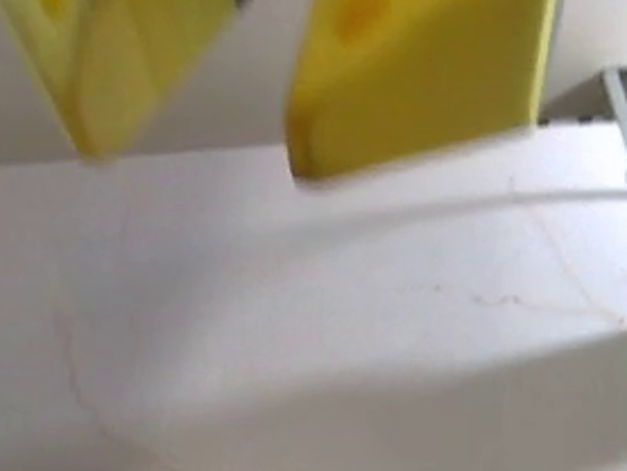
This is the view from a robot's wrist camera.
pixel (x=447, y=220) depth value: 53 cm
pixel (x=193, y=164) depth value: 65 cm
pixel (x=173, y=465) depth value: 39 cm
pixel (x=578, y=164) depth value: 57 cm
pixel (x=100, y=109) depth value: 11 cm
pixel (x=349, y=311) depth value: 47 cm
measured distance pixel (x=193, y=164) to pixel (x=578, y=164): 26 cm
